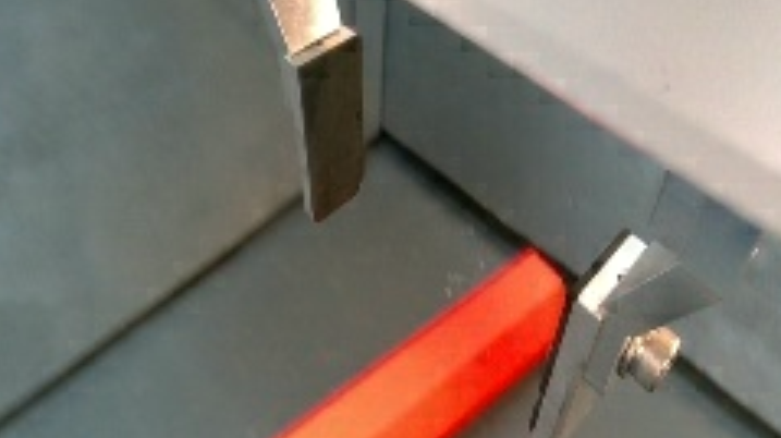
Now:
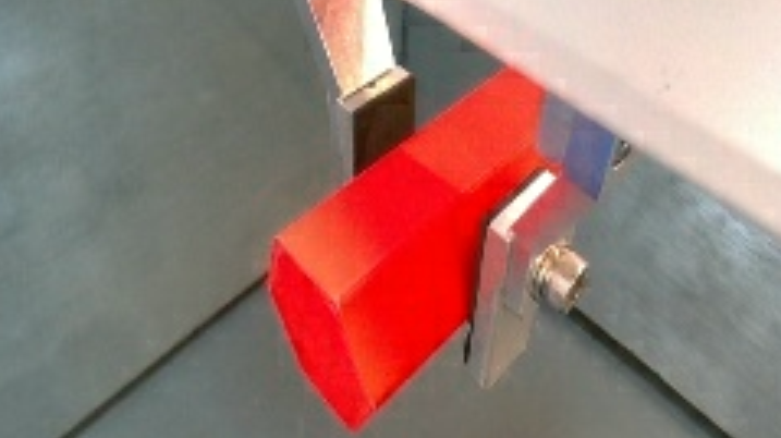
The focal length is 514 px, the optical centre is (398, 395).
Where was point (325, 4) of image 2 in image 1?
out of view
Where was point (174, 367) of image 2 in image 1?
[100, 370]
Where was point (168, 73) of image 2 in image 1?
[90, 9]
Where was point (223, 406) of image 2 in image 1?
[156, 418]
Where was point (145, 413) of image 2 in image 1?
[58, 426]
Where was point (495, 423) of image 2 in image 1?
[496, 437]
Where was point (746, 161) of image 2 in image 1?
on the gripper
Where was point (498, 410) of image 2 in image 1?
[500, 420]
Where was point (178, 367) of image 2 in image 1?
[104, 370]
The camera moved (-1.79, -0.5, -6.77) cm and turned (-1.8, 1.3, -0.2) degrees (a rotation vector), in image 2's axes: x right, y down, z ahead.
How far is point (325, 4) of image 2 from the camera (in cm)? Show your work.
Match in image 1: out of view, so can't triangulate
Depth by eye ≈ 12.1 cm
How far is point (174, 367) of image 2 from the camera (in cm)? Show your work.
Match in image 1: (100, 370)
Lens distortion: small
Corrected for the turn = (100, 370) rotated by (1.8, -1.3, 0.2) degrees = (84, 352)
Shift in x = 84 - 174 = -90 px
Pixels from centre = 84 - 398 = -314 px
Depth = (focal length × move right - pixels from centre × move ahead) / shift = (514 × (-1.79) - (-314) × (-6.77)) / (-90) = (-920.06 - 2125.78) / (-90) = -3045.84 / (-90) = 33.8 cm
